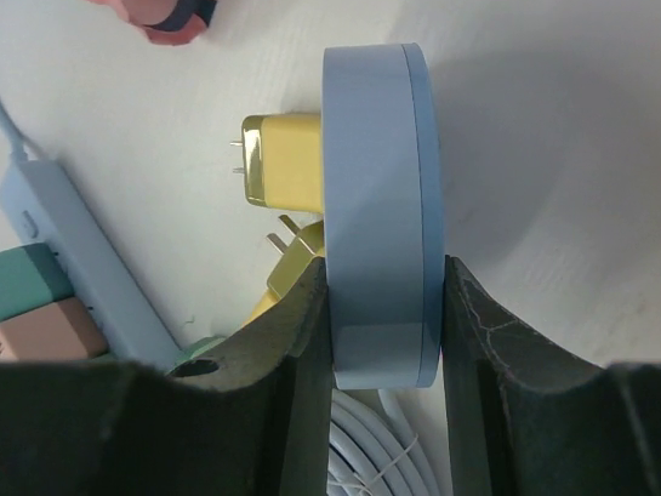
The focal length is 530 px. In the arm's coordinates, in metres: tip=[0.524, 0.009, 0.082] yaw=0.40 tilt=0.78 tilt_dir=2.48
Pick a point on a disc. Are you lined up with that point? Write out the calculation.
Disc: pixel (381, 205)
Spot straight below the gripper: (470, 212)
Gap right in the image ≈ 0.010 m, after correcting for the viewing angle (in raw pixels, the point is left of the landing spot)
Gap up in the image ≈ 0.023 m
Image right, in the arm's axes = (cos(yaw), sin(yaw)) = (cos(0.40), sin(0.40)) = (0.921, 0.389)
Image up, in the arm's axes = (-sin(yaw), cos(yaw)) = (-0.389, 0.921)
Move = gap right * image right + gap up * image up = 0.010 * (0.921, 0.389) + 0.023 * (-0.389, 0.921) = (0.000, 0.025) m
Goal = tip + move = (0.524, 0.009) + (0.000, 0.025) = (0.524, 0.034) m
Length of the move = sqrt(0.000^2 + 0.025^2) = 0.025 m
Lined up (within 0.02 m)? 0.025 >= 0.02, so no
